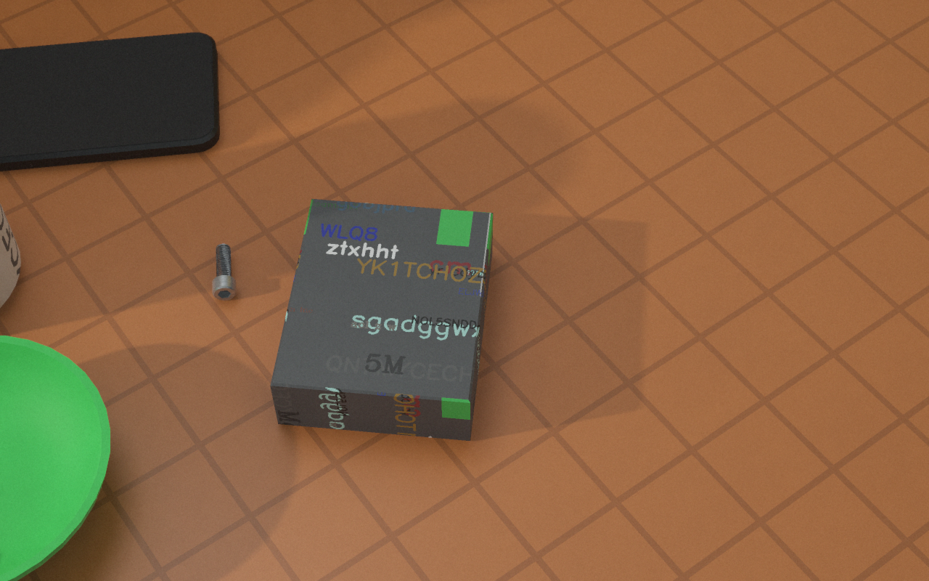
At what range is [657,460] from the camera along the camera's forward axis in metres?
0.511

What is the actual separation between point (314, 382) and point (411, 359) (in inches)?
1.39

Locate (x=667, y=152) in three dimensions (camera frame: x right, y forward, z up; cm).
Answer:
(8.7, 60.2, 5.9)

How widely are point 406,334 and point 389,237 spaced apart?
46 mm

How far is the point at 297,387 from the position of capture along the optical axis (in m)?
0.498

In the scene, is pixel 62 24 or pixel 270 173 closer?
pixel 270 173

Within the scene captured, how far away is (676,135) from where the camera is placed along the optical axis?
60.7 centimetres

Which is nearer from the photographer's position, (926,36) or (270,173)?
(270,173)

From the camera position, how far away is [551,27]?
64.8 centimetres

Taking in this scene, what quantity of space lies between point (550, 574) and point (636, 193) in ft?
0.584

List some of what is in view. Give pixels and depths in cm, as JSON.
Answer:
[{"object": "bolt", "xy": [223, 274], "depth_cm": 55.4}]

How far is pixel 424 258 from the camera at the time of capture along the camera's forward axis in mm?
532

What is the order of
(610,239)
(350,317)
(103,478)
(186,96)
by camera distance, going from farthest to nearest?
(186,96) > (610,239) > (350,317) > (103,478)

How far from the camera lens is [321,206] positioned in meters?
0.548

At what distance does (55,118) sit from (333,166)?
0.400ft

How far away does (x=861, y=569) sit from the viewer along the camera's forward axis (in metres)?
0.485

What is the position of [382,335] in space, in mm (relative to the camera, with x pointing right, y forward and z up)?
(-30, 511, -16)

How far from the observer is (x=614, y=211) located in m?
0.582
